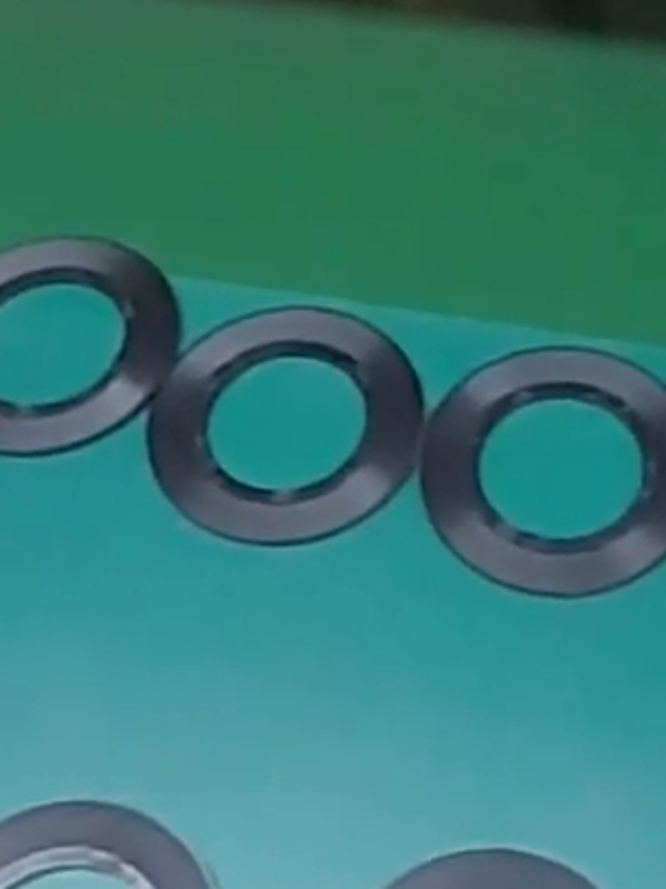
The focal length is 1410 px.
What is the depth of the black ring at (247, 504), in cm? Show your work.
Endpoints: (146, 425), (421, 425)
True size ≈ 10.3 cm
Size in the image = 421 - 146 = 275 px
Distance from the camera = focal length × true size / size in the image = 1410 × 10.3 / 275 = 52.8 cm
